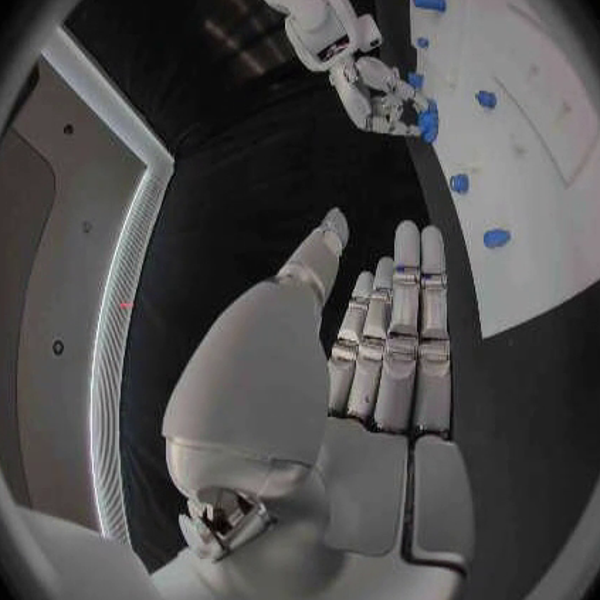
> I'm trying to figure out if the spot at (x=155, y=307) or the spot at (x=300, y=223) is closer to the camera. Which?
spot at (x=300, y=223)
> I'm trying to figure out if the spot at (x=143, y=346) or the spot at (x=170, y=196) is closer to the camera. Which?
spot at (x=143, y=346)
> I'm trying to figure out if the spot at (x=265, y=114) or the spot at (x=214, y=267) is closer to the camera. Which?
spot at (x=214, y=267)
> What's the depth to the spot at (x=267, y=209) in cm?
90.9
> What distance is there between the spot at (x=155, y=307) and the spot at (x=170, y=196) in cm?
81.6
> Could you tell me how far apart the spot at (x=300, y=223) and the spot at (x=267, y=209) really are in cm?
20.4
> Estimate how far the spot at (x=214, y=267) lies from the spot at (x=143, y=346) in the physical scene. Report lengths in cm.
68.1
